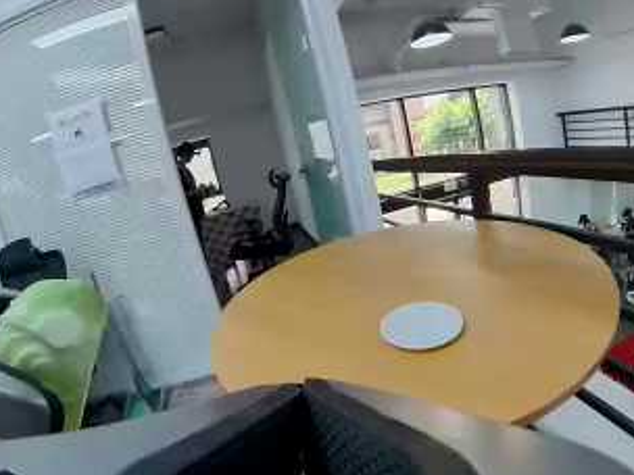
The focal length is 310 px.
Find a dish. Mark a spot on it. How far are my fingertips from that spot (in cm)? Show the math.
Where the fingertips would meet: pixel (290, 373), depth ≈ 10.7 cm
Dish: pixel (424, 326), depth ≈ 54.6 cm
Ahead = object depth − fingertip depth = 54.6 − 10.7 = 43.9 cm
Right of the fingertips ≈ 21.7 cm
Down from the fingertips ≈ 13.1 cm
Straight-line distance = √(ahead² + right² + down²) = √(43.9² + 21.7² + 13.1²) = 50.7 cm
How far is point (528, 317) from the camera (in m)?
0.477
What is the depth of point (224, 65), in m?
4.007
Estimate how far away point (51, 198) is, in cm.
138.2
